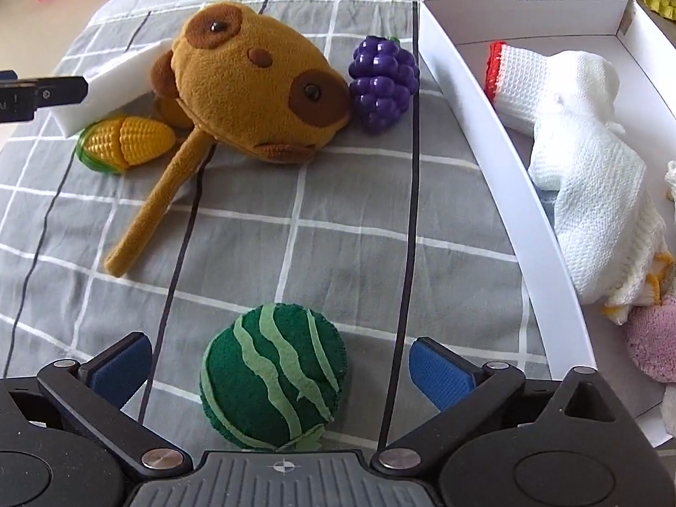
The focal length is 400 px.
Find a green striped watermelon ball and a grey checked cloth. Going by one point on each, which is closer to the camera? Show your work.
Green striped watermelon ball: at (271, 377), depth ≈ 16.6 cm
Grey checked cloth: at (285, 225), depth ≈ 23.3 cm
Depths: 16.6 < 23.3
Closer to the camera: green striped watermelon ball
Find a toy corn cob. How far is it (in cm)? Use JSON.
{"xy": [125, 145], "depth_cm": 25.5}
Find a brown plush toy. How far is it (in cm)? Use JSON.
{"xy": [253, 91], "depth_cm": 21.0}
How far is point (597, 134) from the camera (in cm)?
13.7
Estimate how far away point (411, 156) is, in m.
0.23
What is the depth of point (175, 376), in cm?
21.4
